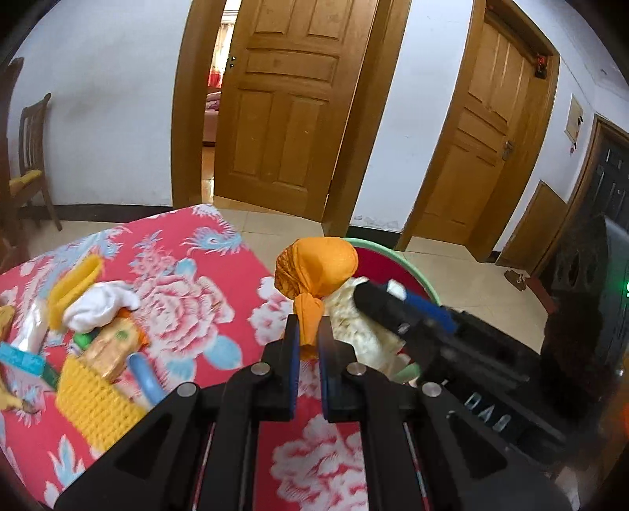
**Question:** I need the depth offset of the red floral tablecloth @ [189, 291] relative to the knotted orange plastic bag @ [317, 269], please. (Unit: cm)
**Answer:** 12.2

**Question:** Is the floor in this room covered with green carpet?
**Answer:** No, it is pale tile.

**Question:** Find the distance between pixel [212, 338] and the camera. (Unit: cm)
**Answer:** 20.8

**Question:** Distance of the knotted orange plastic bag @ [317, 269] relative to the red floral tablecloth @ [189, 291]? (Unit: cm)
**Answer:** 18.7

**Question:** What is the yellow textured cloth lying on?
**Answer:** It is lying on the red floral tablecloth.

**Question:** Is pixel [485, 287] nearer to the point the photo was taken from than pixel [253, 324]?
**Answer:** no

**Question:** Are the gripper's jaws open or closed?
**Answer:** Slightly open

